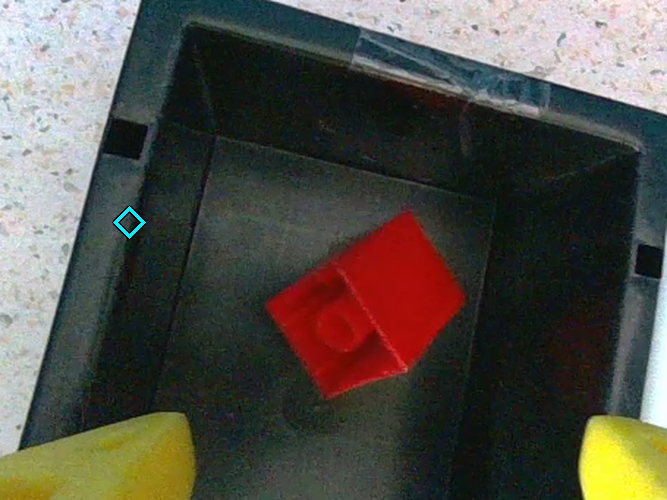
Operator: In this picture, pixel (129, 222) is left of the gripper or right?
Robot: left
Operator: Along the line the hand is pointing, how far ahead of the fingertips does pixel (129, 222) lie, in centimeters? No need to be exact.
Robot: 3 cm
